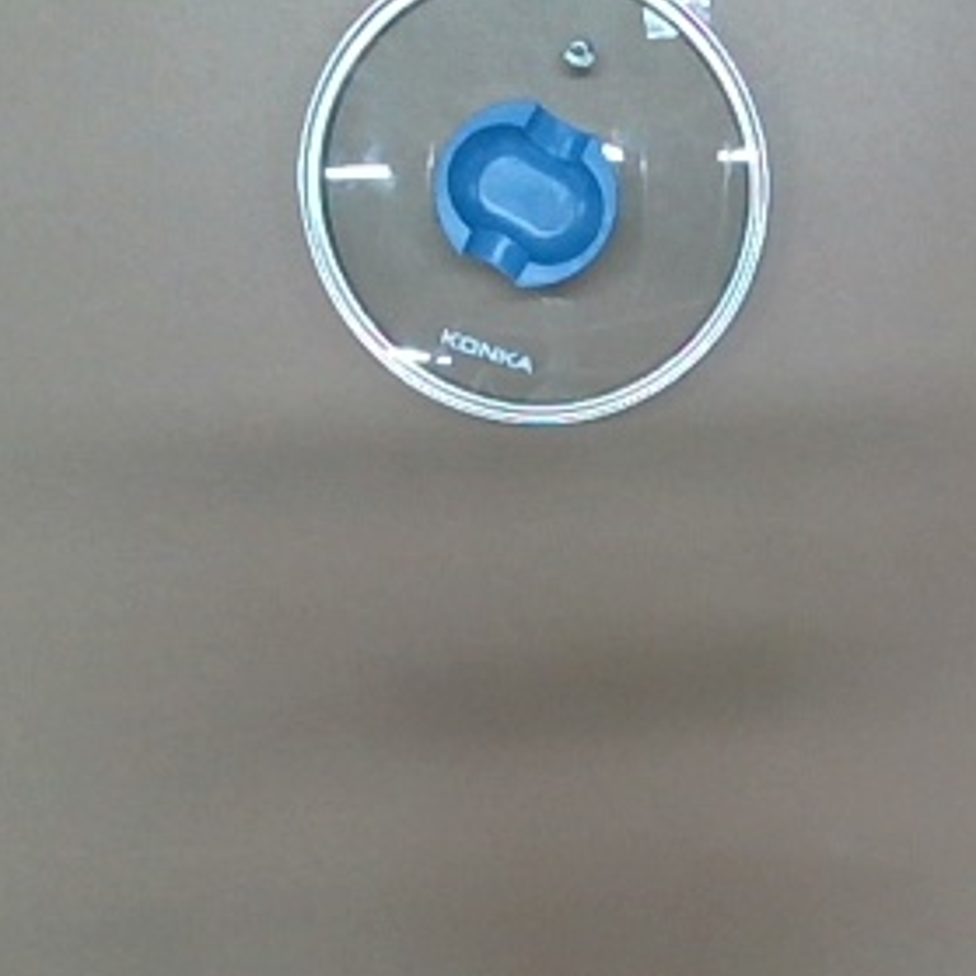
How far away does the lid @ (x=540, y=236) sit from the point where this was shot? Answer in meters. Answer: From where the picture was taken, the lid @ (x=540, y=236) is about 0.453 meters away.
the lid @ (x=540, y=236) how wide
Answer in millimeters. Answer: In reality, the lid @ (x=540, y=236) is 167 millimeters wide.
